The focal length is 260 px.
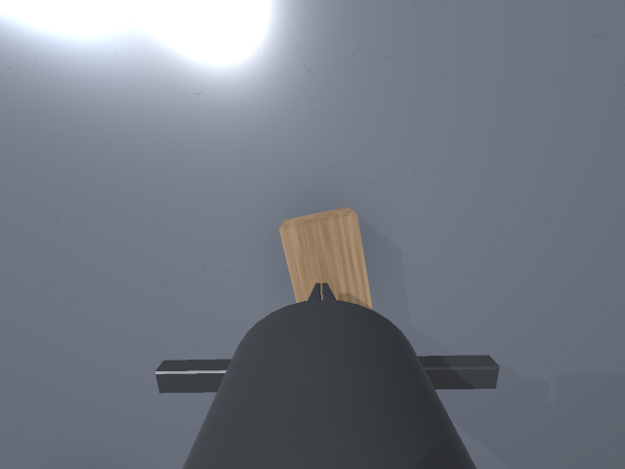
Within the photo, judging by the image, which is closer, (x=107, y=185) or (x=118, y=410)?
(x=107, y=185)

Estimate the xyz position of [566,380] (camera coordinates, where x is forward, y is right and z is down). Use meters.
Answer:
(0.208, 0.201, 0.115)

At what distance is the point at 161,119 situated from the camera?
15.9 centimetres

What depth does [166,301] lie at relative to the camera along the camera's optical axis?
0.612 feet

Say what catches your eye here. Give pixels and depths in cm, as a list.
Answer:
- block [326,255]: 14.8 cm

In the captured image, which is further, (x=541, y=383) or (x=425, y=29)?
(x=541, y=383)

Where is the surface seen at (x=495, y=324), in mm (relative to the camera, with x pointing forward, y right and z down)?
(195, 136, 67)

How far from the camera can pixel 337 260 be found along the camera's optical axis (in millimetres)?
148

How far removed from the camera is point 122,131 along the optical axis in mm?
160

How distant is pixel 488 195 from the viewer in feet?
0.568

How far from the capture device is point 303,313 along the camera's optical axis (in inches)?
2.62

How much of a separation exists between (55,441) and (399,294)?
0.299m

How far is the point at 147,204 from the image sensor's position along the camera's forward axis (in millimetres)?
171

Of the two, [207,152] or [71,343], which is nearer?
[207,152]

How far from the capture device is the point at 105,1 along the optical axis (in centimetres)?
14.5

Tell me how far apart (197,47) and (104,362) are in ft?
0.742

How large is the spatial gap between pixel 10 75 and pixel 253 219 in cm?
16.0

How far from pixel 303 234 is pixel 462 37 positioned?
0.146 m
